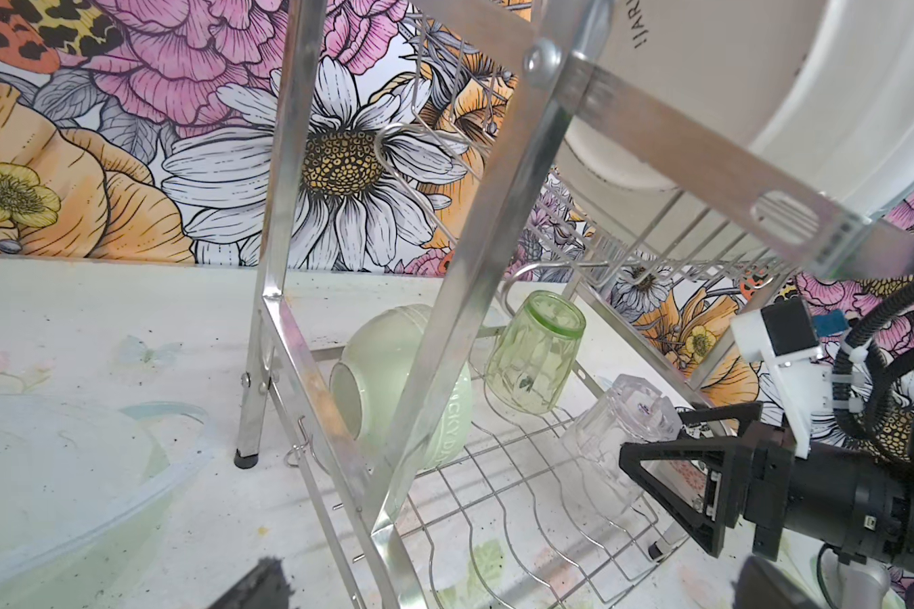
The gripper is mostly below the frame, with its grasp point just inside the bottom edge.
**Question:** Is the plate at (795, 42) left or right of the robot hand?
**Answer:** That's right.

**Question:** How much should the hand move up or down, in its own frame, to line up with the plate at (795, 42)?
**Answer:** The gripper should go 99 mm up.

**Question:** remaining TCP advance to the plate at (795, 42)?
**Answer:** I'd say 119 mm.

